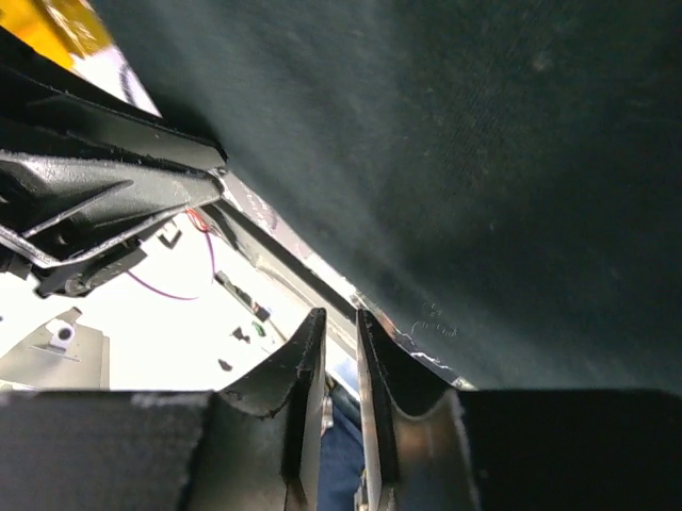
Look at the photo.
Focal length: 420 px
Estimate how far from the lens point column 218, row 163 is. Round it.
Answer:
20 cm.
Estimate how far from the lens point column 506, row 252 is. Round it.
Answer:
11 cm.
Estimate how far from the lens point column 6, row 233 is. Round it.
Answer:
16 cm.
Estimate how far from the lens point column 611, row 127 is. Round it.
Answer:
6 cm.
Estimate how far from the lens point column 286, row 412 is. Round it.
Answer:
6 cm.
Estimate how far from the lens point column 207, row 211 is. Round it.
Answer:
41 cm.
